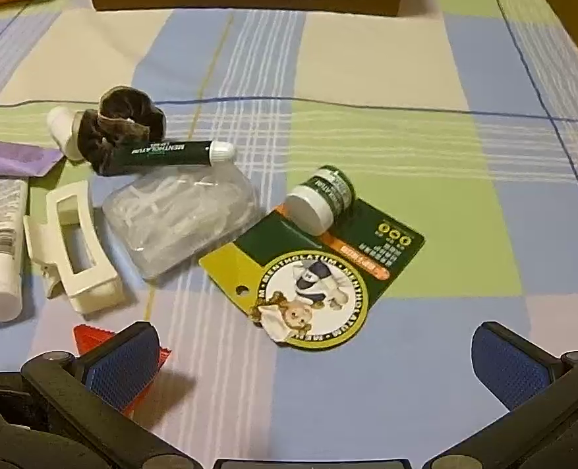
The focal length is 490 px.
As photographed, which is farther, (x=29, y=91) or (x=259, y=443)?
(x=29, y=91)

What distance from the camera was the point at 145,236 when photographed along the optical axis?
0.281 metres

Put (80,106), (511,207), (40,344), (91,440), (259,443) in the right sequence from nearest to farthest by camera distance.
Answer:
(91,440) < (259,443) < (40,344) < (511,207) < (80,106)

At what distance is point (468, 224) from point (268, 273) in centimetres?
13.5

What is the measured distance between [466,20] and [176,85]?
31.0cm

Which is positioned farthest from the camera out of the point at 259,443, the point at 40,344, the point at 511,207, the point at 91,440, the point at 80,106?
the point at 80,106

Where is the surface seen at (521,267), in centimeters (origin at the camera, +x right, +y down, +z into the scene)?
(14.7, 2.2, 28.7)

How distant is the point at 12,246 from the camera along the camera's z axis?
0.278 m

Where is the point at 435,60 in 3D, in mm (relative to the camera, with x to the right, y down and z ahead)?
(136, -161, 422)

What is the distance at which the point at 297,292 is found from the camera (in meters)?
0.279

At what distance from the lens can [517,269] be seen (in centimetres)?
28.6

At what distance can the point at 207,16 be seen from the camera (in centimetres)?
47.0

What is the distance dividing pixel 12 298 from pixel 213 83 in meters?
0.243

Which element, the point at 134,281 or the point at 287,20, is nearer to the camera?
the point at 134,281

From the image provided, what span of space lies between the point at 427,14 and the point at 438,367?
15.11 inches

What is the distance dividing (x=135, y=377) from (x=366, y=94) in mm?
332

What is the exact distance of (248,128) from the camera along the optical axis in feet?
1.207

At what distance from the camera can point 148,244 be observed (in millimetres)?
278

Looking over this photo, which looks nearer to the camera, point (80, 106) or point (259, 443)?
point (259, 443)

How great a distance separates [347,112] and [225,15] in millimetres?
199

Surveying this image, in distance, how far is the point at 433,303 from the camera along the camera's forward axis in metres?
0.275

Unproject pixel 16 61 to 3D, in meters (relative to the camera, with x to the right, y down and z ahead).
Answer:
(-0.291, -0.178, 0.440)

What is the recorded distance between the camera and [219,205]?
29.5cm
